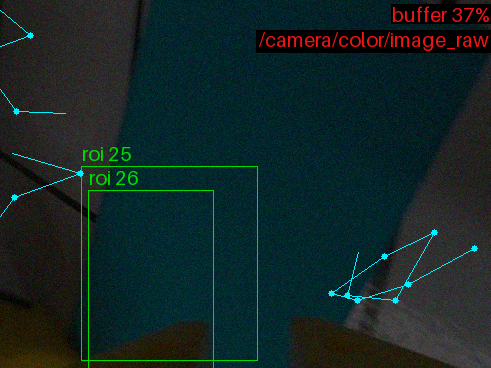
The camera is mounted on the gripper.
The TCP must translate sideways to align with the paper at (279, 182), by 0.009 m to the right.
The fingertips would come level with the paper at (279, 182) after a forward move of 0.059 m.
